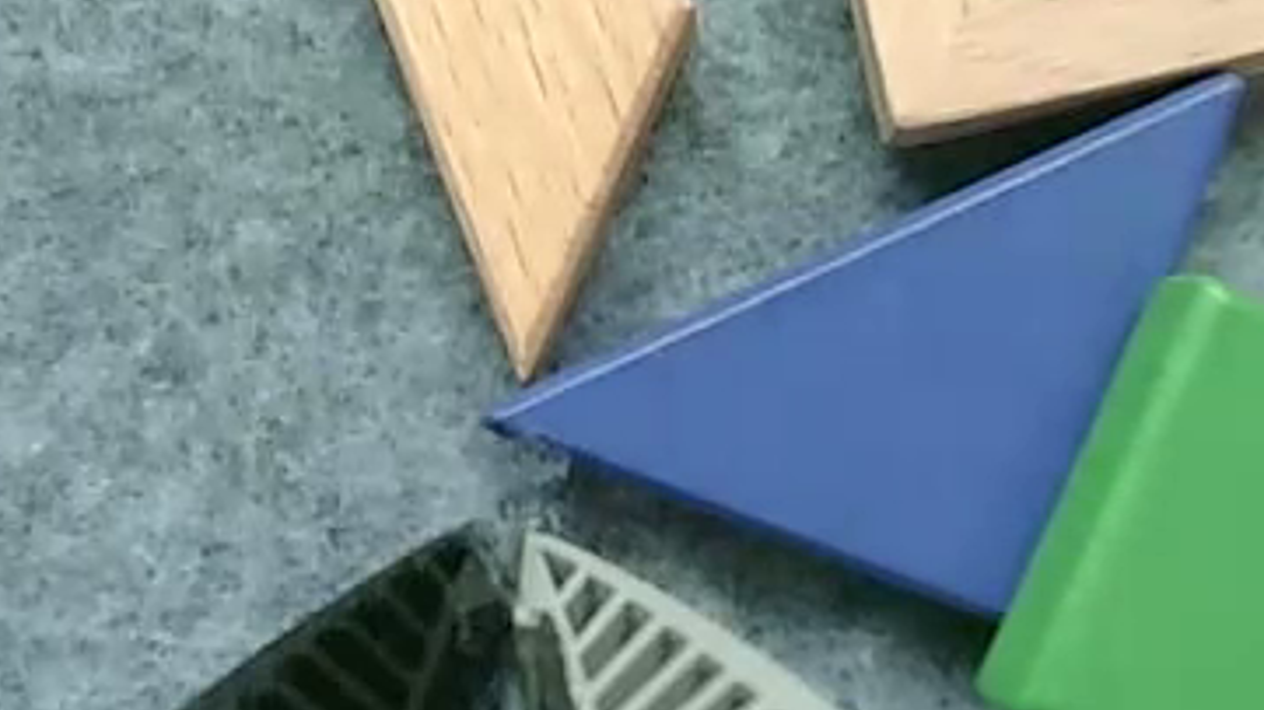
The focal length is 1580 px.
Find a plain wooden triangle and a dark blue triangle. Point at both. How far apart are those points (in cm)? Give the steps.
Plain wooden triangle: at (537, 50), depth ≈ 13.2 cm
Dark blue triangle: at (887, 403), depth ≈ 12.6 cm
Difference across the image ≈ 4.1 cm
Depth difference = 13.2 − 12.6 = 0.6 cm
Distance = √(difference across the image² + depth difference²) = √(4.1² + 0.6²) = 4.1 cm
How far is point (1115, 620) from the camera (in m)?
0.116
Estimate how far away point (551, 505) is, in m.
0.137
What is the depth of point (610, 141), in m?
0.131
